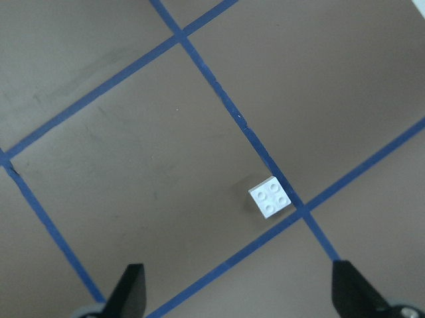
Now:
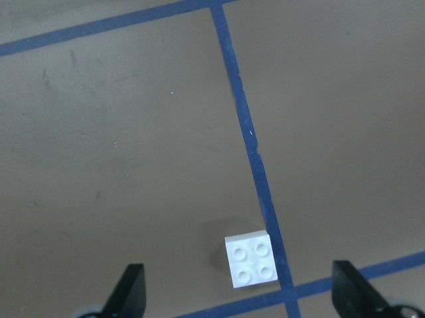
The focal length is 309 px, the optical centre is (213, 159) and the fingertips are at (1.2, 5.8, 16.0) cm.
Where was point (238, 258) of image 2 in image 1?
[261, 199]
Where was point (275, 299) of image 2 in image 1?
[295, 216]
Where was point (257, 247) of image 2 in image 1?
[270, 187]
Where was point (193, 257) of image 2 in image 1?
[232, 210]
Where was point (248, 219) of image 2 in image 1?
[258, 173]
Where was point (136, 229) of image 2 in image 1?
[188, 208]
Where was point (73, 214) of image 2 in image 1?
[143, 213]
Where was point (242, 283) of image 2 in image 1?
[270, 212]
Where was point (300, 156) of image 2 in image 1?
[277, 119]
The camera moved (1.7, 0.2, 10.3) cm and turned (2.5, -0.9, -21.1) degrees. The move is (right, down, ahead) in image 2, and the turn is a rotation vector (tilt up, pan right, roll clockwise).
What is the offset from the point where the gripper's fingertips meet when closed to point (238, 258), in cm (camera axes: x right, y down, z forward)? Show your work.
In image 1: (261, 199)
Lens distortion: small
Without the rotation = (261, 199) rotated by (-2.5, 0.9, 21.1) degrees = (246, 228)
Disparity in y = 228 - 258 = -30 px
Pixels from centre = 228 - 159 = 69 px
Depth = (focal length × move down - pixels from centre × move ahead) / disparity = (309 × 0.2 - 69 × 10.3) / (-30) = (61.8 - 710.7) / (-30) = -648.9 / (-30) = 21.6 cm
Right of the camera = (x - centre x) × depth / focal length = (238 - 213) × 21.6 / 309 = 1.7 cm
Down from the camera = (y - centre y) × depth / focal length = (258 - 159) × 21.6 / 309 = 6.9 cm
From the fingertips = (right, down, depth) - fingertips = (1.7, 6.9, 21.6) - (1.2, 5.8, 16.0) = (0.5, 1.1, 5.6) cm
Is that point where the fingertips would close? no
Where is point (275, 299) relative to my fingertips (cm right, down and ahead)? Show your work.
In image 1: (295, 216)
Lens distortion: small
Without the rotation = (295, 216) rotated by (-2.5, 0.9, 21.1) degrees = (272, 257)
Disparity in y = 257 - 299 = -42 px
Pixels from centre = 257 - 159 = 98 px
Depth = (focal length × move down - pixels from centre × move ahead) / disparity = (309 × 0.2 - 98 × 10.3) / (-42) = (61.8 - 1009.4) / (-42) = -947.6 / (-42) = 22.6 cm
Right of the camera = (x - centre x) × depth / focal length = (275 - 213) × 22.6 / 309 = 4.5 cm
Down from the camera = (y - centre y) × depth / focal length = (299 - 159) × 22.6 / 309 = 10.2 cm
From the fingertips = (right, down, depth) - fingertips = (4.5, 10.2, 22.6) - (1.2, 5.8, 16.0) = (3.3, 4.4, 6.6) cm
Is that point where the fingertips would close? no
